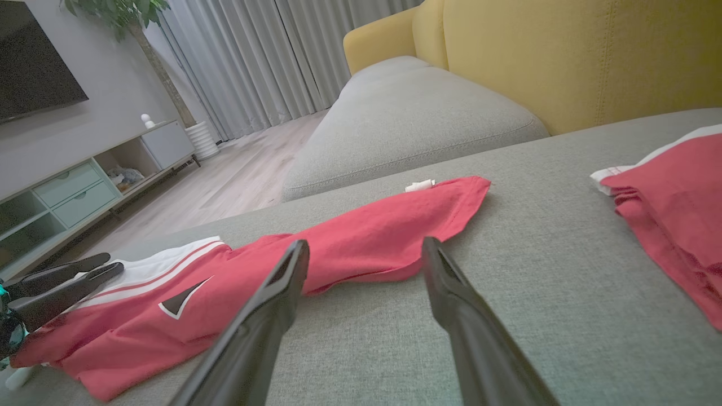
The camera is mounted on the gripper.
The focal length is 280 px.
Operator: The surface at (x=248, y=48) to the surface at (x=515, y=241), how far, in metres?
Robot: 3.815 metres.
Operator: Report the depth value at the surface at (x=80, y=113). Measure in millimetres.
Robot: 2096 millimetres.
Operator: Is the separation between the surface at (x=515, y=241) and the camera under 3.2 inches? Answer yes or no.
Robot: No.
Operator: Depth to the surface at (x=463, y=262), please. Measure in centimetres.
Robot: 19.6 centimetres.
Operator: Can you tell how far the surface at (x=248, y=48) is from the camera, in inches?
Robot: 122.6 inches.
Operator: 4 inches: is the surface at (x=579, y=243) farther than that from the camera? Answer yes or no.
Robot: Yes.
